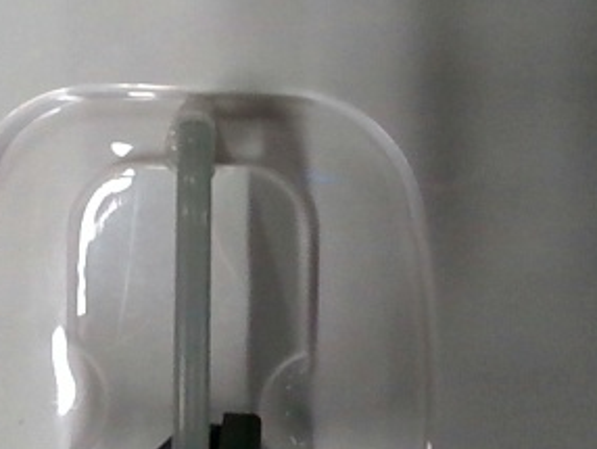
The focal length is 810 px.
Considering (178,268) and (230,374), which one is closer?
(178,268)

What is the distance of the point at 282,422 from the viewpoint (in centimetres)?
19.7

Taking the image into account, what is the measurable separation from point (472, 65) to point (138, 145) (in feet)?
0.269

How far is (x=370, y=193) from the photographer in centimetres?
19.3

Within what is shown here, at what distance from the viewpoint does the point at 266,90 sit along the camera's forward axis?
0.629 ft

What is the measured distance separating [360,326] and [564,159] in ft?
0.202

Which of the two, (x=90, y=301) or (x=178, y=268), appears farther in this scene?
(x=90, y=301)

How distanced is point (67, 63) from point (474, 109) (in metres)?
0.098

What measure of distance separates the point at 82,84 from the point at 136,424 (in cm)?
8.3

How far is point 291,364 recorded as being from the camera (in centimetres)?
19.6

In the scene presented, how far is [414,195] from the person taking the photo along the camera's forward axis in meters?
0.193

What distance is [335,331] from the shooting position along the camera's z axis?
0.641 feet

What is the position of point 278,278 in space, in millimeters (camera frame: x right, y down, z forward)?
(-5, 13, 194)

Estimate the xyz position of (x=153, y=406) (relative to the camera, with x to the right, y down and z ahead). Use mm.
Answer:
(-35, 43, 197)

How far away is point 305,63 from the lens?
0.190 m

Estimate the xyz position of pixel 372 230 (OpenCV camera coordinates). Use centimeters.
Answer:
(1.7, 0.1, 19.4)

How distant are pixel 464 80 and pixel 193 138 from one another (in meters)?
0.065

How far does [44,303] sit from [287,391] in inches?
2.50

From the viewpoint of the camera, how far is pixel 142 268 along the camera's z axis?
19.6 centimetres

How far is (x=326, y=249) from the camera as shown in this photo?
19.4 centimetres
